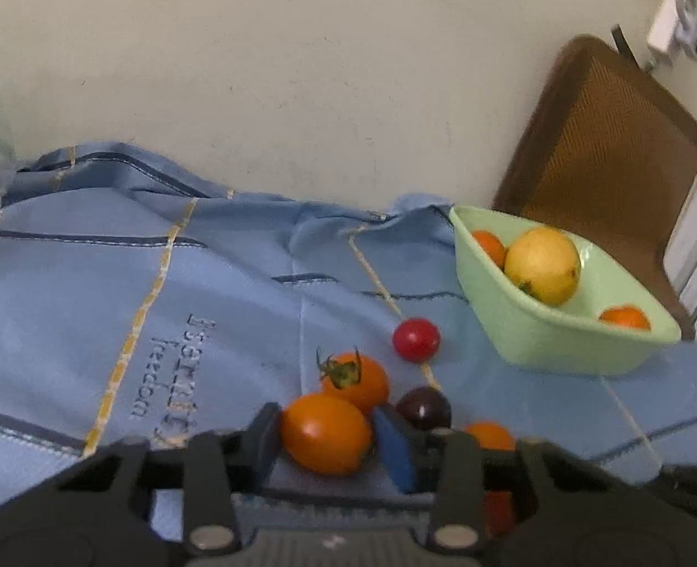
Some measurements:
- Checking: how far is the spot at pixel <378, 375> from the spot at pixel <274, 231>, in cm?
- 18.2 cm.
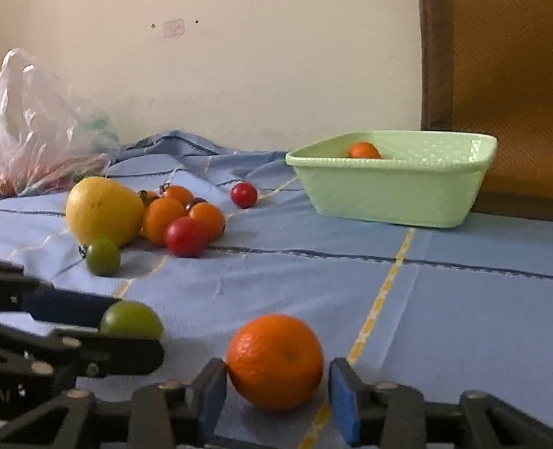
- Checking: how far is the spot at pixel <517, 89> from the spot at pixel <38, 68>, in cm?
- 62.5 cm.
